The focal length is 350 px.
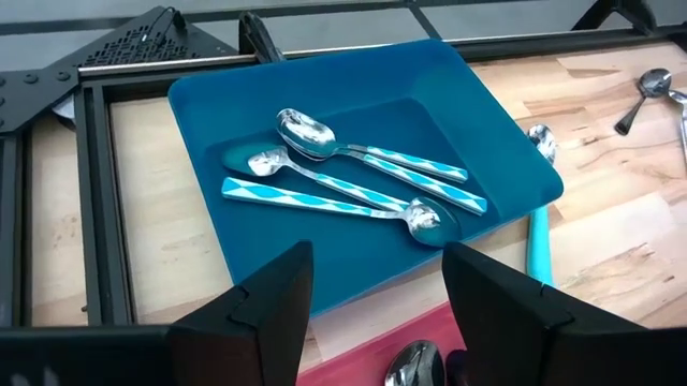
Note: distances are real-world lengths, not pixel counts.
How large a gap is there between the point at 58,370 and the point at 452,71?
13.91 inches

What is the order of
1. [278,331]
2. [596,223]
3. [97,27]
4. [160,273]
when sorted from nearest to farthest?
1. [278,331]
2. [160,273]
3. [596,223]
4. [97,27]

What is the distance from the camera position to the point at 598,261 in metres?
0.327

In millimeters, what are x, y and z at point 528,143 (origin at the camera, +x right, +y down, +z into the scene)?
(152, -45, 290)

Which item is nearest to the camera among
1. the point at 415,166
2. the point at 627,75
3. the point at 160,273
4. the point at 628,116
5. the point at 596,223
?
the point at 160,273

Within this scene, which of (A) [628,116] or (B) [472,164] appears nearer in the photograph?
(B) [472,164]

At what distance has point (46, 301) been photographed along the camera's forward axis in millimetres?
219

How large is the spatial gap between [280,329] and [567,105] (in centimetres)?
49.3

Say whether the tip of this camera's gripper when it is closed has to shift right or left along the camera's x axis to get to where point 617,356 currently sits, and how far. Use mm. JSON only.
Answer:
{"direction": "right", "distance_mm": 26}

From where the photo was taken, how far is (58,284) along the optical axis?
22.5cm

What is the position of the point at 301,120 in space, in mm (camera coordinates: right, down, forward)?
(-40, -66, 302)

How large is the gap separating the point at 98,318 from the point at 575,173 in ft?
1.469

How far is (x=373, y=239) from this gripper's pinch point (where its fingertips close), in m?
0.180

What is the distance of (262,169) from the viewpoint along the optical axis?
28.6 cm

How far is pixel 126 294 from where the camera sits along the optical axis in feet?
0.709

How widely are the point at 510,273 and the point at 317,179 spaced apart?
225mm

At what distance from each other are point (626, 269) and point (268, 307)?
38.9 centimetres

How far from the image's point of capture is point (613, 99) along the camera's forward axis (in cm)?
46.9

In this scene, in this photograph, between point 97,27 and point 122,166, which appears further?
point 97,27

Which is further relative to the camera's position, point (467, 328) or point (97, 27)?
point (97, 27)

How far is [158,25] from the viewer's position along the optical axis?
0.736 m

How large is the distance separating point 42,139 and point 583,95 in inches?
23.30

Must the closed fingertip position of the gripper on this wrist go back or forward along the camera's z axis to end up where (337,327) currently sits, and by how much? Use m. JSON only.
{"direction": "forward", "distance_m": 0.139}

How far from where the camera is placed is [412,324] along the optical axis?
25.8 centimetres

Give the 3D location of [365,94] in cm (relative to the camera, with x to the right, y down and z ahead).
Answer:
(1.9, -10.2, 34.9)

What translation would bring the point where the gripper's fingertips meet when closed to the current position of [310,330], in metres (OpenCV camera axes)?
(-0.036, 0.075, 0.134)

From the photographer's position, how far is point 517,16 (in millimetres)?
2283
